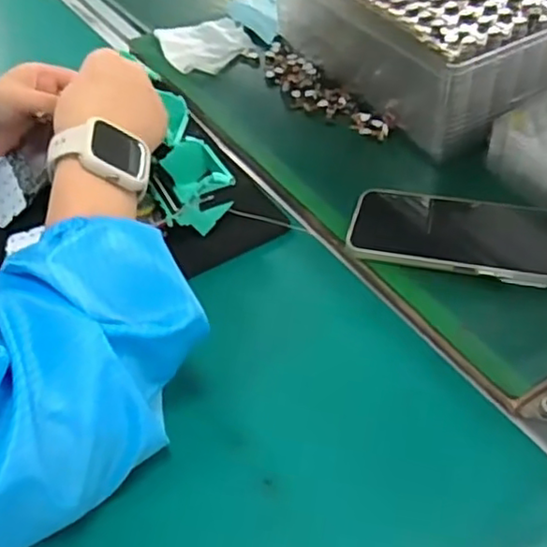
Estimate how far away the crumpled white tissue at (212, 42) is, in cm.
70.3
